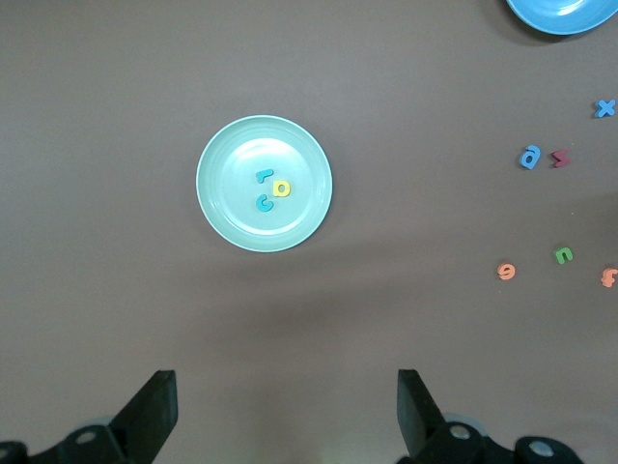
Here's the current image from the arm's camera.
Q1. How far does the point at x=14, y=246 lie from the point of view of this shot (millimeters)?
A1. 578 mm.

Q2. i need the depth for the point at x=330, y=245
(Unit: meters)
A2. 0.587 m.

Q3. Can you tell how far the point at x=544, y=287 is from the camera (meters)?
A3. 0.607 m.

